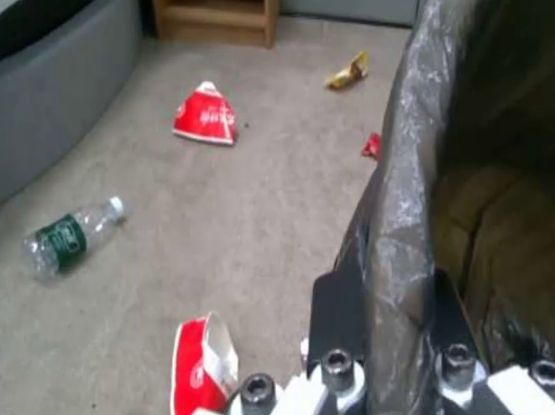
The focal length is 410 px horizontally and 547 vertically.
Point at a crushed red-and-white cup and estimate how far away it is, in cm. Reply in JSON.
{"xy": [204, 118], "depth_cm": 104.8}
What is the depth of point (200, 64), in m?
1.342
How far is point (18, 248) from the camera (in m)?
0.747
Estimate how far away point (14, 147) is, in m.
0.827
